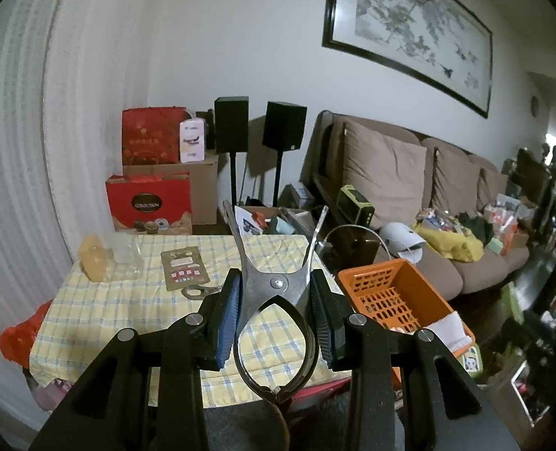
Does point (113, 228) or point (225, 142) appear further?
point (225, 142)

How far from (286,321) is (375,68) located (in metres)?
1.37

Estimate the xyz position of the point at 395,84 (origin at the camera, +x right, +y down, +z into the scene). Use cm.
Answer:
(71.8, -84.5, 108.7)

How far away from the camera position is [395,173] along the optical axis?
1.04 meters

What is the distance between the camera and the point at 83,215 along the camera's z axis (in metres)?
0.46

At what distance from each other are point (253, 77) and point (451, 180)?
4.315 ft

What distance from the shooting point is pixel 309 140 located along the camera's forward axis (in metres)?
1.22

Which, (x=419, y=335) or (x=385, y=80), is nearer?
(x=419, y=335)

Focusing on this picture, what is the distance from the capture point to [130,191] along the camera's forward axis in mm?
670

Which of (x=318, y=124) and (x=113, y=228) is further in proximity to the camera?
(x=318, y=124)

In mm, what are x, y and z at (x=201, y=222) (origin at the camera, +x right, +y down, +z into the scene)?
(-310, -10, 902)

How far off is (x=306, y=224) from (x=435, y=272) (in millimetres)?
604

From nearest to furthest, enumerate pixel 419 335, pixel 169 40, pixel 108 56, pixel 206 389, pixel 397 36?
pixel 419 335, pixel 206 389, pixel 108 56, pixel 169 40, pixel 397 36

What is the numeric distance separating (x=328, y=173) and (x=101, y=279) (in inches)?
42.40

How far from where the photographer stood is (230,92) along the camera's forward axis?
1.00 metres

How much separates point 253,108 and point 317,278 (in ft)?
3.78

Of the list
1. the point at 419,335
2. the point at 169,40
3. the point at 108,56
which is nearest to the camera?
the point at 419,335

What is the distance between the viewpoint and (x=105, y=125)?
528 millimetres

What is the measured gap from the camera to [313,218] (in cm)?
100.7

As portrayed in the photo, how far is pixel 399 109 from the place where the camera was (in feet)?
3.84

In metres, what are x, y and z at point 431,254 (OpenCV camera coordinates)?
(0.707, 0.142, 0.898)

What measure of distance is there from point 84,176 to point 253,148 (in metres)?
0.88

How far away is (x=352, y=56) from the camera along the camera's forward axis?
3.217 feet
